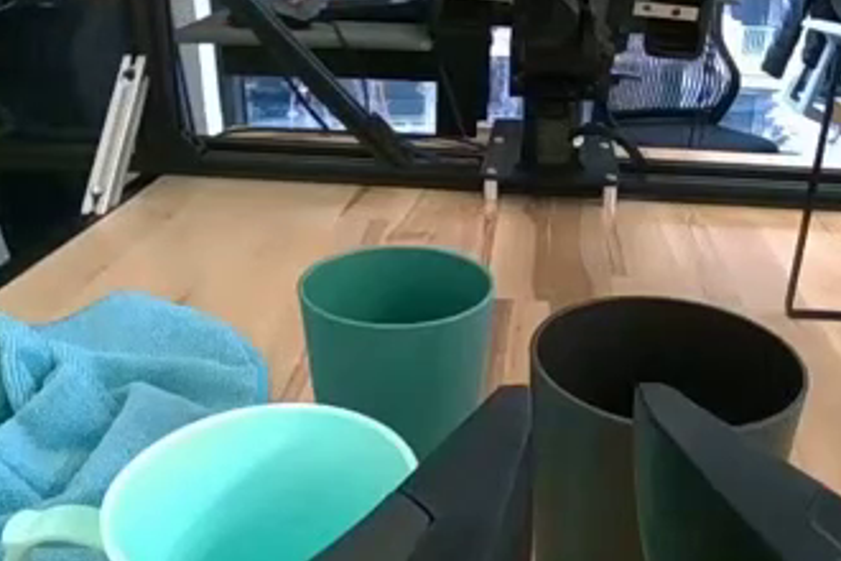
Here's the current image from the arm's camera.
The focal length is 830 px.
**Which side of the light turquoise mug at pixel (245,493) is the midpoint between the light turquoise mug and the black cup at pixel (618,342), left or right?**
right

**A mislabeled point sits on the light turquoise mug although it was supposed to mark the black cup at pixel (618,342). Is the mistake an offset to the left or right?**
left

**Which of the light turquoise mug or the black cup at pixel (618,342) sits with a smaller gap to the image's upper border?**
the black cup

